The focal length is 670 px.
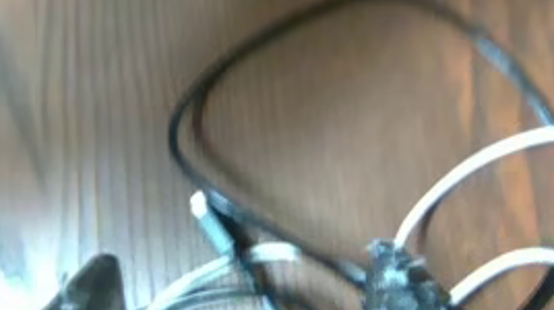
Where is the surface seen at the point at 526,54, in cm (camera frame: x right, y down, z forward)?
(10.2, -4.2, 27.9)

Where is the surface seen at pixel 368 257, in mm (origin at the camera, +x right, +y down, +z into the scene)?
(36, 39, 274)

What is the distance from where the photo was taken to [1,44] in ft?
1.03

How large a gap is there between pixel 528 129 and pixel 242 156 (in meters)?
0.12

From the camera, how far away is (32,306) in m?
0.29

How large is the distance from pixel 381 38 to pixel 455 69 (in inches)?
1.31

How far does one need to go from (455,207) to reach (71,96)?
0.573 ft

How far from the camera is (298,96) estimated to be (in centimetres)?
28.9

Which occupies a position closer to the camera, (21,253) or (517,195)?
(517,195)

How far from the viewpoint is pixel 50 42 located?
311 millimetres

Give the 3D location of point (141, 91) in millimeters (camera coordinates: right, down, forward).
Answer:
(-61, -29, 300)

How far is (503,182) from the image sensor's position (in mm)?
272

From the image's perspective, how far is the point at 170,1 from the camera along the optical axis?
30.5 centimetres

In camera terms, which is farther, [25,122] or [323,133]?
[25,122]

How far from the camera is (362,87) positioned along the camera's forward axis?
28.6 centimetres

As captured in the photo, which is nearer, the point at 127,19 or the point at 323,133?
the point at 323,133

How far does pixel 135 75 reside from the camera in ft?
0.99

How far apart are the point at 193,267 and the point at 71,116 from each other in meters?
0.09

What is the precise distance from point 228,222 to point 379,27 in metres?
0.10

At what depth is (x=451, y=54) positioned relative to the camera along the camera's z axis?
0.927 ft
